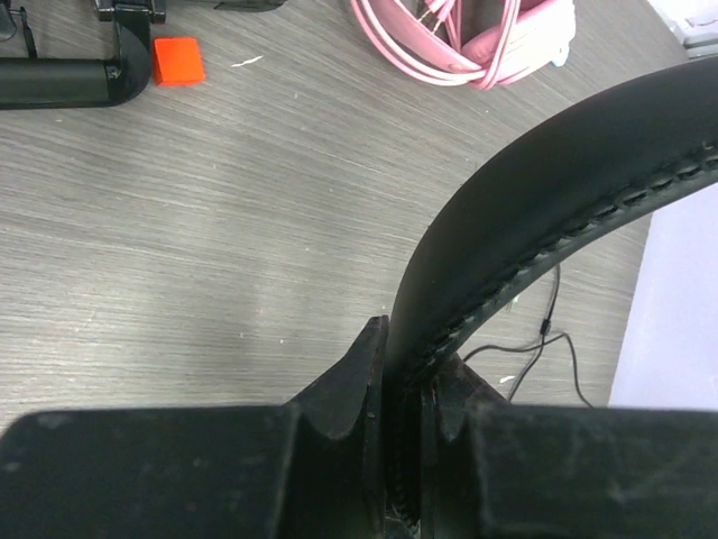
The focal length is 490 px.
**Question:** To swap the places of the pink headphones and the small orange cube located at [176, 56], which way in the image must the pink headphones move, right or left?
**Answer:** Left.

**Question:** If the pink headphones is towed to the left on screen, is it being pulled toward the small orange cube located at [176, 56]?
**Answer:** Yes.

